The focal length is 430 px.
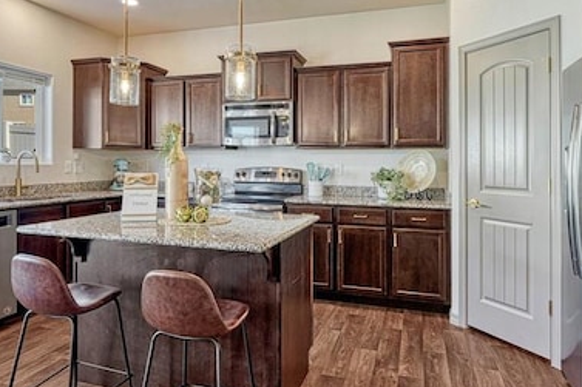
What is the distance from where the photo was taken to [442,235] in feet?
12.4

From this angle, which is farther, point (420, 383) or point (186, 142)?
point (186, 142)

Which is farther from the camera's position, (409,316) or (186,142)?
(186,142)

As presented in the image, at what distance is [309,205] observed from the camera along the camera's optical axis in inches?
164

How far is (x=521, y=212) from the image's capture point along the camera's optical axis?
308 centimetres

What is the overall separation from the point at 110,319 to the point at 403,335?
2128 millimetres

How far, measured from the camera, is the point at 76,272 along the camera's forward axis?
2550 mm

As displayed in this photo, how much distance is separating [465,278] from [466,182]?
77cm

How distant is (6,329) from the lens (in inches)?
136

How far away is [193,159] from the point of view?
5.37 meters

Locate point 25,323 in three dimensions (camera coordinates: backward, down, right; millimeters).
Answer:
(-2082, 613, -1269)

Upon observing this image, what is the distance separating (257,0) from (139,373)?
350cm

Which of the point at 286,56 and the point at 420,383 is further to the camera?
the point at 286,56

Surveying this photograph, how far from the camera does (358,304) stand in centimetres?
413

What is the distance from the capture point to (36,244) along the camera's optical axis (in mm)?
3678

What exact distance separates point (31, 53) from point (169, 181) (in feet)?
9.83

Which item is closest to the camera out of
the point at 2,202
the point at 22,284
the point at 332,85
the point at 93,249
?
the point at 22,284

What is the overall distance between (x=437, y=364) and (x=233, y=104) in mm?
3265

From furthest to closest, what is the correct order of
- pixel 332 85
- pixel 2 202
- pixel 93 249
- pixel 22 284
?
pixel 332 85 → pixel 2 202 → pixel 93 249 → pixel 22 284

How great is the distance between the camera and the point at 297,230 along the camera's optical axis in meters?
2.25

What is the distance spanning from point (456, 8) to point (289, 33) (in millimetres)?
1984

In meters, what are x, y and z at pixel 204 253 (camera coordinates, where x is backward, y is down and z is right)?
(-2.29, 0.31, -0.46)

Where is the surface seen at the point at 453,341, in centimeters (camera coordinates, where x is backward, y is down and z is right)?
(-331, 109, 120)
